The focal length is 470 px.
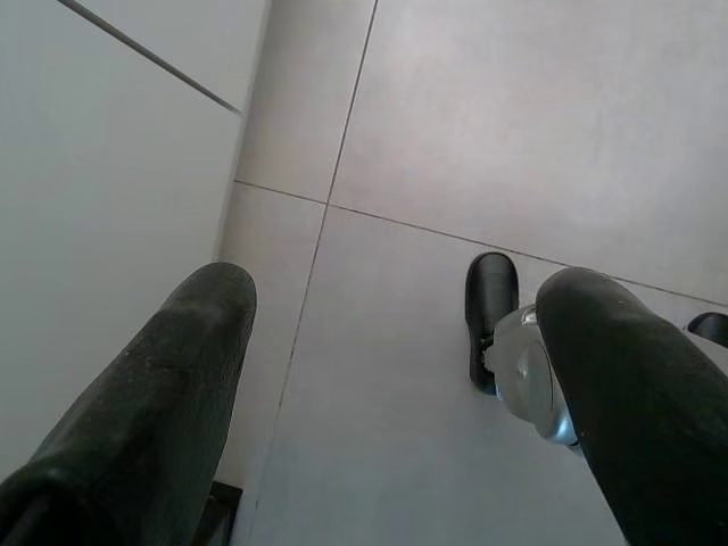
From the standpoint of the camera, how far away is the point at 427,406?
0.65m

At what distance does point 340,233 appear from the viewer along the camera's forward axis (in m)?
0.65

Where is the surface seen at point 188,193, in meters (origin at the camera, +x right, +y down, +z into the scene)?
(-0.191, -0.083, 0.491)

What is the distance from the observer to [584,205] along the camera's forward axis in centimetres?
61.7

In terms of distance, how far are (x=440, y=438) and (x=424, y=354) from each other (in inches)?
4.73

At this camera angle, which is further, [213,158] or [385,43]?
[385,43]

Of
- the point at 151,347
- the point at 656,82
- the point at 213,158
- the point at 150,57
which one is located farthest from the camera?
the point at 656,82

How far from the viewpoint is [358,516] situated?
25.99 inches

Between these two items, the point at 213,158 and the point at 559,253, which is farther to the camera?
the point at 559,253

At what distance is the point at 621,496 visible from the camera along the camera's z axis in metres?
0.07

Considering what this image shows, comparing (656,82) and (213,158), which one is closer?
(213,158)

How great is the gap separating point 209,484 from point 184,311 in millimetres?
30

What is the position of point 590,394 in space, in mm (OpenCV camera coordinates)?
(39, 22, 81)

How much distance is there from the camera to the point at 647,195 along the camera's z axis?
0.61 meters

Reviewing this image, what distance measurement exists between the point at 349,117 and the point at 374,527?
580mm

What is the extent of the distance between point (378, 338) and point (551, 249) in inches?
10.44

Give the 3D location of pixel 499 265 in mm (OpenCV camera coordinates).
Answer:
(176, -8, 617)

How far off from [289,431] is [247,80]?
47.7 cm

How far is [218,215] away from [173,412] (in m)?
0.54

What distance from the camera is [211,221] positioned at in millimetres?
556

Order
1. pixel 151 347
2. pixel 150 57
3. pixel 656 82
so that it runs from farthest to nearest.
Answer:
pixel 656 82 → pixel 150 57 → pixel 151 347

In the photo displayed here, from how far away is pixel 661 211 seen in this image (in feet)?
1.99

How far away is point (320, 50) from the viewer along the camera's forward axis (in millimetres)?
644
